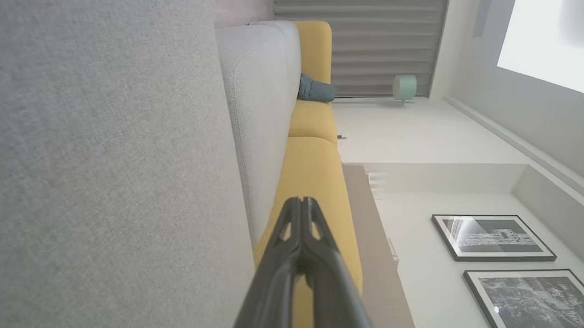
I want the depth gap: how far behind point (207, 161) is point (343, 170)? Roughly 1.7 m.
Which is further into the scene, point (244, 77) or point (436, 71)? Point (436, 71) is farther.
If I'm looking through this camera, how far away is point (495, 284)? About 1.3 m from the camera.
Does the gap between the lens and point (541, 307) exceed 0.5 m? Yep.
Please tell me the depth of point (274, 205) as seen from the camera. 1.1 m or so.
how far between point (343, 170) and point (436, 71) 2.5 m or so.
